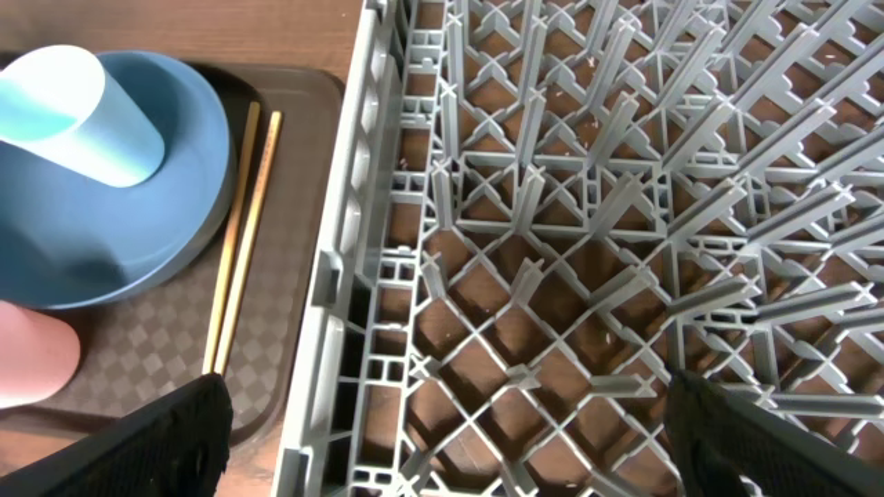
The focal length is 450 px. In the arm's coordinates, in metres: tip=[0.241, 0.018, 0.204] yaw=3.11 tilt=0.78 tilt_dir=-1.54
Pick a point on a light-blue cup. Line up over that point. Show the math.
Light-blue cup: at (90, 122)
Spot straight below the gripper: (460, 410)
Error right in the image ≈ -0.227 m
Error up in the image ≈ 0.168 m
Image right, in the arm's axes = (cos(yaw), sin(yaw)) = (cos(3.11), sin(3.11)) = (-1.000, 0.032)
Image up, in the arm's axes = (-sin(yaw), cos(yaw)) = (-0.032, -1.000)
Move = error right × image right + error up × image up = -0.227 × (-1.000, 0.032) + 0.168 × (-0.032, -1.000) = (0.222, -0.175) m
Target = tip + move = (0.241, 0.018) + (0.222, -0.175) = (0.463, -0.157) m
Length of the move = √(0.222² + (-0.175)²) = 0.283 m
Already lined up (within 0.02 m)? 0.283 ≥ 0.02, so no
